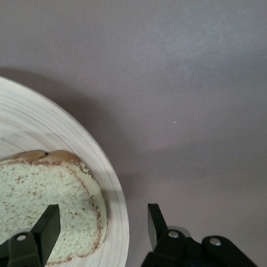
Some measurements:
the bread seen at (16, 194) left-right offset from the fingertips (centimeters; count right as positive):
-8
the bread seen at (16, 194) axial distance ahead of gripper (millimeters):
21
